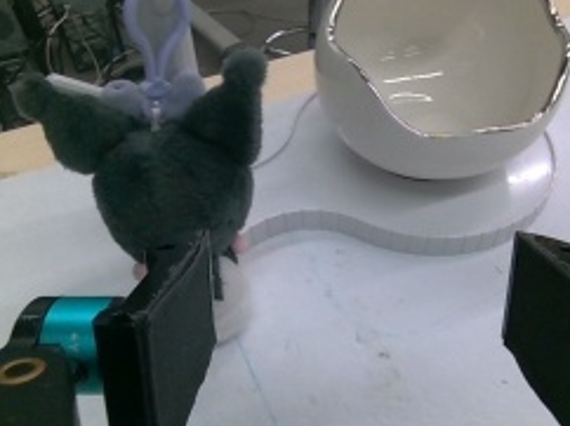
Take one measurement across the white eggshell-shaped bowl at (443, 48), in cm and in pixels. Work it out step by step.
True size ≈ 12.7 cm
Opposite edges: (316, 69), (568, 69)
Apparent size = 568 − 316 = 252 px
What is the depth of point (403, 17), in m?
0.310
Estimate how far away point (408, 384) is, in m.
0.236
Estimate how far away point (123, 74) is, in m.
1.554
